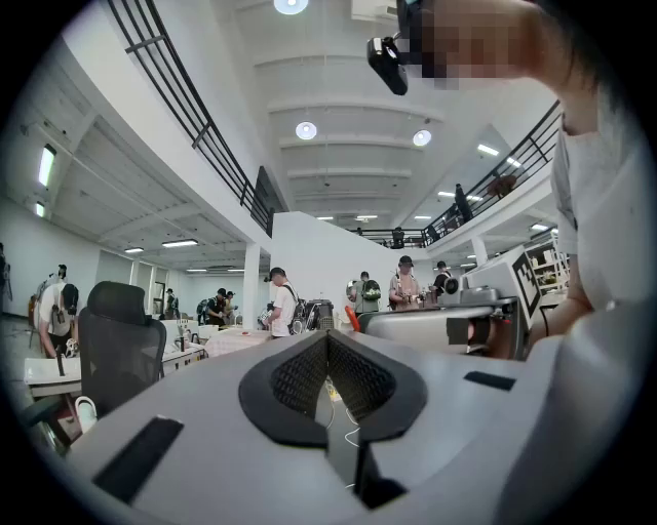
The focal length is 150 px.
Q1. the depth at the spot at pixel column 237, row 292? Tell me briefly.
A1. The camera is 5.26 meters from the spot at pixel column 237, row 292.

Q2. the depth at the spot at pixel column 263, row 219? Tell me briefly.
A2. The camera is 4.14 meters from the spot at pixel column 263, row 219.

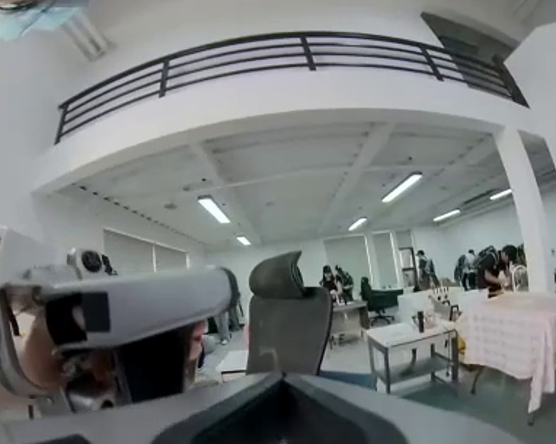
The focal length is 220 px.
Q3. the depth at the spot at pixel column 363, row 124? Tell me briefly.
A3. The camera is 2.30 meters from the spot at pixel column 363, row 124.

Q4. the depth at the spot at pixel column 185, row 181? Tell me briefly.
A4. The camera is 3.01 meters from the spot at pixel column 185, row 181.

